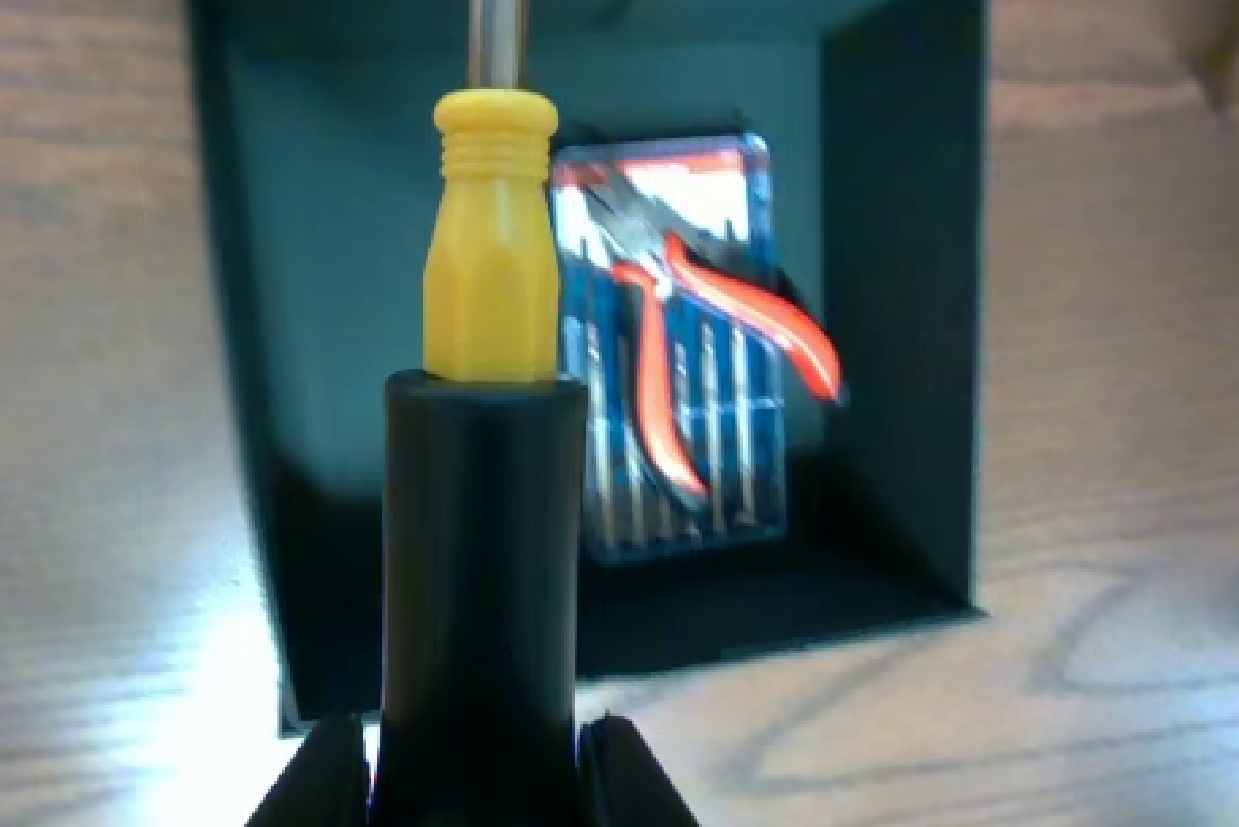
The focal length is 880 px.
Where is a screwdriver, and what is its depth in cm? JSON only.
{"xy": [473, 806], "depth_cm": 7.5}
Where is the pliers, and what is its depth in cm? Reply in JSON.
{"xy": [649, 234], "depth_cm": 28.4}
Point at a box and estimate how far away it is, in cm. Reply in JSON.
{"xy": [817, 55], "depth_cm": 29.6}
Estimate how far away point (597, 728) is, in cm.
8.8
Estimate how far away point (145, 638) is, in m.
0.283
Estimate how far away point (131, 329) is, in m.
0.267
